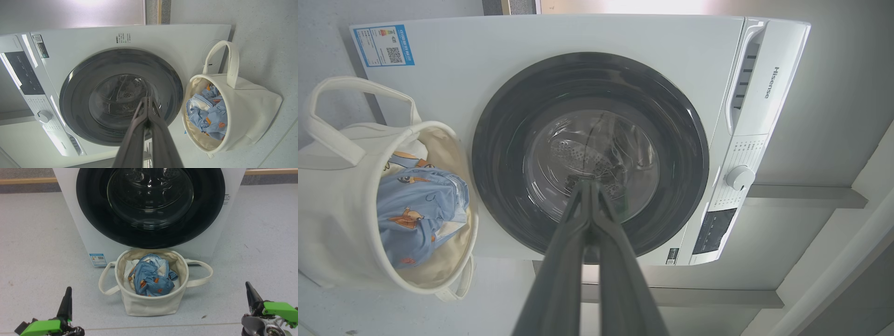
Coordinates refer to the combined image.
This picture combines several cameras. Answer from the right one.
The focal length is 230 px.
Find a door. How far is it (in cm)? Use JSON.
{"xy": [670, 116], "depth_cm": 42.5}
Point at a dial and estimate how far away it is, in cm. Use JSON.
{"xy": [739, 177], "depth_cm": 49.0}
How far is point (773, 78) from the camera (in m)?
0.402
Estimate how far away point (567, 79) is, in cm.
40.1
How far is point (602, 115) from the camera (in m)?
0.470
